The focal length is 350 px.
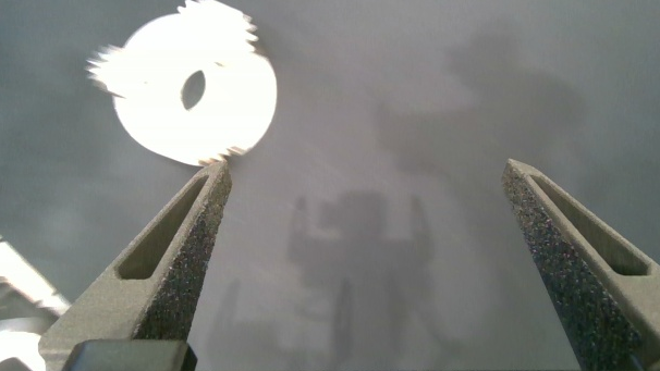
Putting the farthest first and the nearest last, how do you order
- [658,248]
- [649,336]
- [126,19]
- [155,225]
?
[126,19], [658,248], [155,225], [649,336]

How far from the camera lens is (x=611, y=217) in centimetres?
31.0

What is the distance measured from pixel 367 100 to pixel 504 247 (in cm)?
18.4

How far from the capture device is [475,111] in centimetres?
32.3

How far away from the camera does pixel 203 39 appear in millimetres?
340

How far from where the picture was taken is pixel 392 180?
1.076 feet

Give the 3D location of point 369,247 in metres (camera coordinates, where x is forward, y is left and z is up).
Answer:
(0.329, -0.037, -0.058)

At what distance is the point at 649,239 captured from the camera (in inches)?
12.09

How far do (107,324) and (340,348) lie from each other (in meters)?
0.296

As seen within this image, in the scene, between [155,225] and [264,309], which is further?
[264,309]

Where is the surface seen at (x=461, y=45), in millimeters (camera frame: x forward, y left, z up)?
(325, -121, 130)

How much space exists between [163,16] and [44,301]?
311mm

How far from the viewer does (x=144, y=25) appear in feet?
1.160

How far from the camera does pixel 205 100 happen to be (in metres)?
0.338

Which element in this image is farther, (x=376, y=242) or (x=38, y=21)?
(x=38, y=21)

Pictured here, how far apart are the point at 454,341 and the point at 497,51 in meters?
0.269

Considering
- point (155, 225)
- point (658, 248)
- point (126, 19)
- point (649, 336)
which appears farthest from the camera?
point (126, 19)

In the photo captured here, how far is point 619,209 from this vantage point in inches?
12.20

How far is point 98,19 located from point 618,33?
19.51 inches

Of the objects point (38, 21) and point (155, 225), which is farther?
point (38, 21)

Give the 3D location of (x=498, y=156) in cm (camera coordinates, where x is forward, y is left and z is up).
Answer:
(32.0, -15.3, 2.7)

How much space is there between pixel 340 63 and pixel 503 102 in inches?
6.10

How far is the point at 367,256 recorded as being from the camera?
0.329 metres
